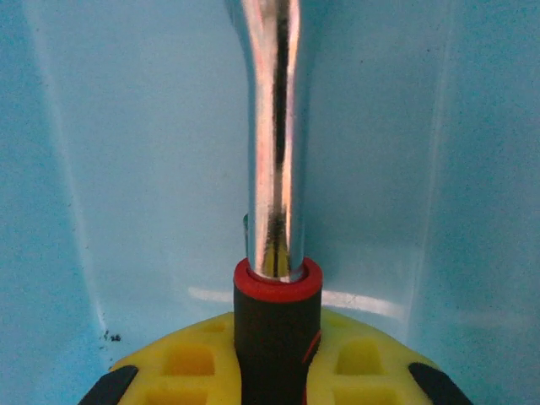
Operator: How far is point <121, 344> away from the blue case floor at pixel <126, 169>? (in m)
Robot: 0.089m.
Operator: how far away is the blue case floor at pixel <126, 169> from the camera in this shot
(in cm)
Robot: 12.8cm.
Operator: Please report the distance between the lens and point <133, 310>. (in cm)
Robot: 15.0cm.
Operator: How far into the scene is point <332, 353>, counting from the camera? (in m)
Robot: 0.068m.
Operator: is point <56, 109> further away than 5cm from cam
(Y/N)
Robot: Y.
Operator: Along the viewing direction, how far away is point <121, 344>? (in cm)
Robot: 16.0cm.
